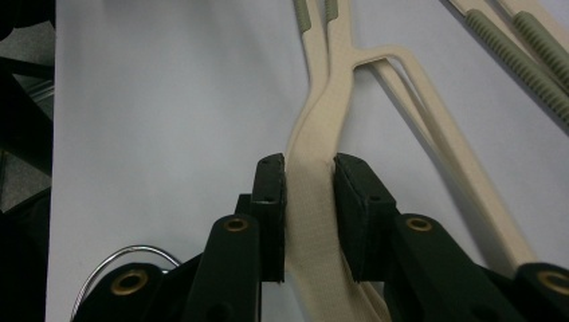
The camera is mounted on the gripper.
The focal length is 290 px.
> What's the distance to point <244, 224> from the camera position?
About 2.7 in.
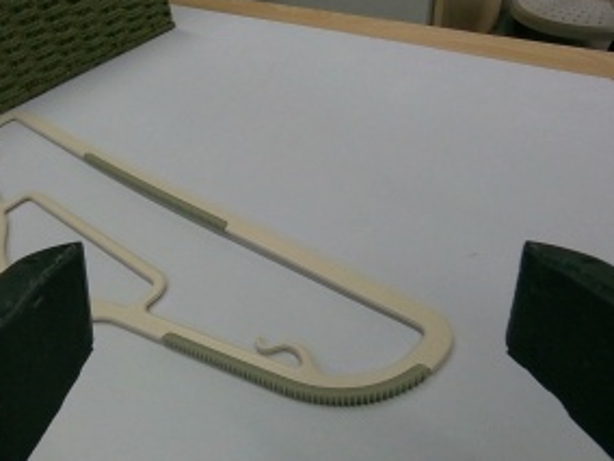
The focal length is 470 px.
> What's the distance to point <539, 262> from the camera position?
About 3.6 in.
